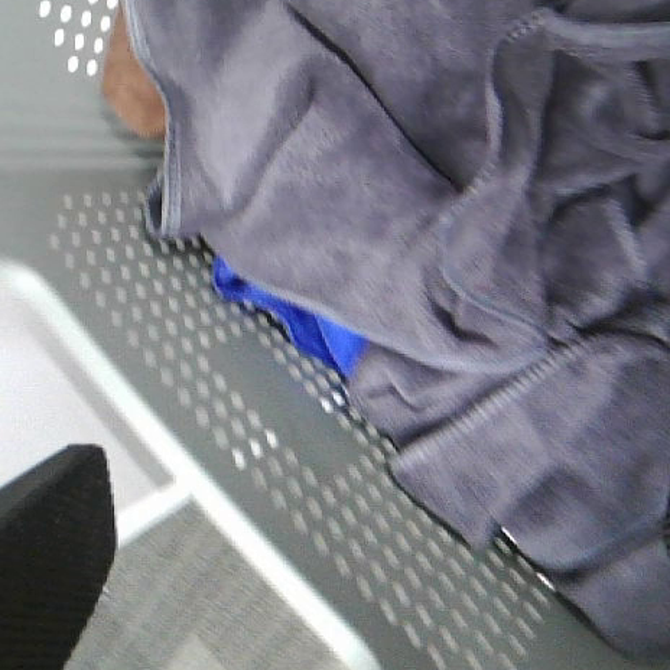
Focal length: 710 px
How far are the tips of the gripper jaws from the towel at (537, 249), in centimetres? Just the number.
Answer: 19.2
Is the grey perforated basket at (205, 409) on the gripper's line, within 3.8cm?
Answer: No.
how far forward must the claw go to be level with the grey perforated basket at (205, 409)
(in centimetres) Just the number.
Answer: 13.8
